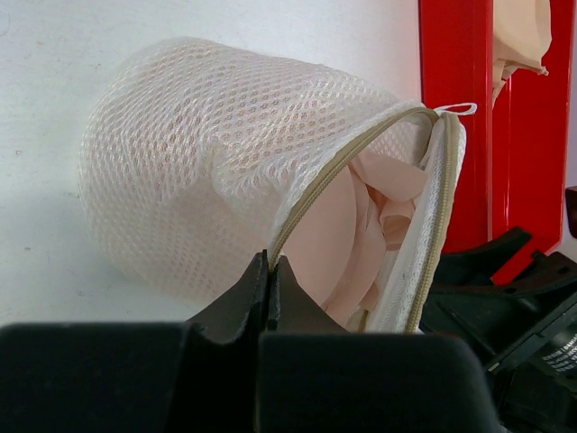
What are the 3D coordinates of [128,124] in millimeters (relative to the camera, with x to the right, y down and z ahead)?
(-82, -49, 182)

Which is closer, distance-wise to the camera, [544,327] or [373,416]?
[373,416]

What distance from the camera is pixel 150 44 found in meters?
0.206

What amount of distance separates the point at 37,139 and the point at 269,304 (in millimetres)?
158

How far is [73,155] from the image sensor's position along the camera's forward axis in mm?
187

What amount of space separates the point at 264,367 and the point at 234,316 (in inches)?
2.08

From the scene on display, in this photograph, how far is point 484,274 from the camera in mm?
305

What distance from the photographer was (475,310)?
23.5 centimetres

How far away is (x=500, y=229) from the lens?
58.1 centimetres

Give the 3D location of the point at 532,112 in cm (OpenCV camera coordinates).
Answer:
(37.2, -16.1, 52.9)

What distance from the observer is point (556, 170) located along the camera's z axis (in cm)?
52.5

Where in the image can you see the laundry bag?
(180, 153)

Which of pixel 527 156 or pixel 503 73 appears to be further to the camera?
pixel 527 156

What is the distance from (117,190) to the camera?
18.3 centimetres

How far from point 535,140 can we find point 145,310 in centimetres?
59.3

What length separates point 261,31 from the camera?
9.98 inches

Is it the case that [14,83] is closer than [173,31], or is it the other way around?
[14,83]

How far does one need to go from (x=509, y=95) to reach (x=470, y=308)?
45.4cm
